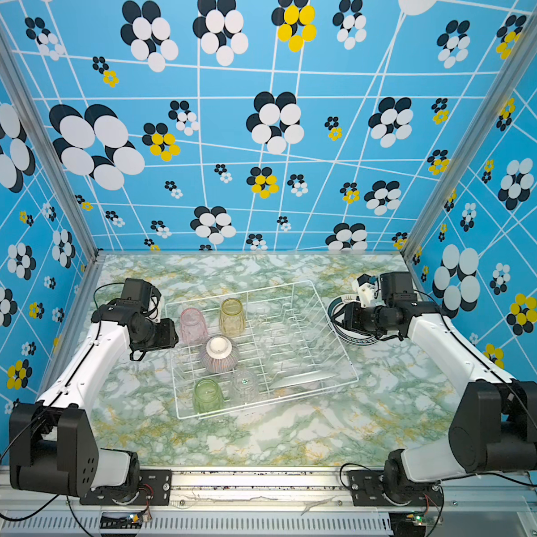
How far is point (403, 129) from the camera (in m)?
0.916
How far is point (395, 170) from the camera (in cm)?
101.0
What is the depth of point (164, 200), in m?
1.094
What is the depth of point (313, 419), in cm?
85.0
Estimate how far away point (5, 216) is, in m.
0.811
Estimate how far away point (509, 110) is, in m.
0.810
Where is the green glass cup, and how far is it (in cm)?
(207, 394), 78.7 cm
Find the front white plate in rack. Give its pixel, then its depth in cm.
(302, 379), 76.2 cm
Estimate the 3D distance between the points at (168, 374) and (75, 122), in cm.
73.8
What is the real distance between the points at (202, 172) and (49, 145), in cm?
43.8
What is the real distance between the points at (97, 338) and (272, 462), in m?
0.527
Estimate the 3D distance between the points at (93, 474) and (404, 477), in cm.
57.5
